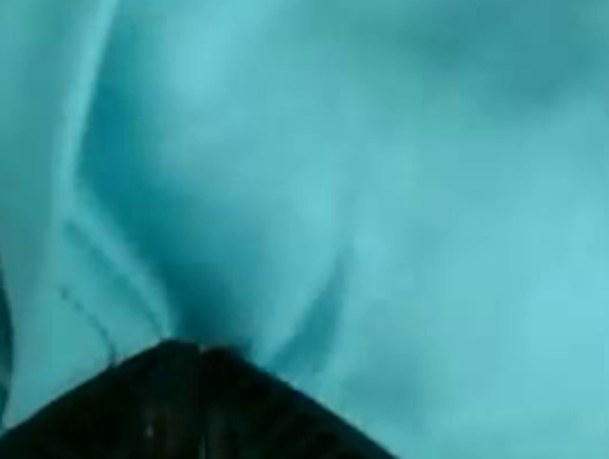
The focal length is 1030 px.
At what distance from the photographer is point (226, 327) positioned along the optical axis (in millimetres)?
129

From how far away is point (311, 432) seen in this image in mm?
111

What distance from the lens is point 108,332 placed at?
12.4 centimetres

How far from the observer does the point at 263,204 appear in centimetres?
12.1

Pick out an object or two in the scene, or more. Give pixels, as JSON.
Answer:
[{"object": "shirt", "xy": [537, 135]}]
